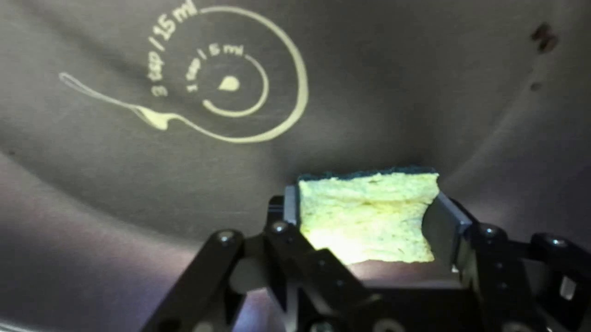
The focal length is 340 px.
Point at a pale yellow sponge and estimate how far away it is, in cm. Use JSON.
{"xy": [364, 207], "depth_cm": 15.6}
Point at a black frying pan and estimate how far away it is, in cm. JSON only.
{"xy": [392, 124], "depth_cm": 14.4}
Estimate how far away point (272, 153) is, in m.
0.15
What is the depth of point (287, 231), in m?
0.12
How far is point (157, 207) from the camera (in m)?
0.18
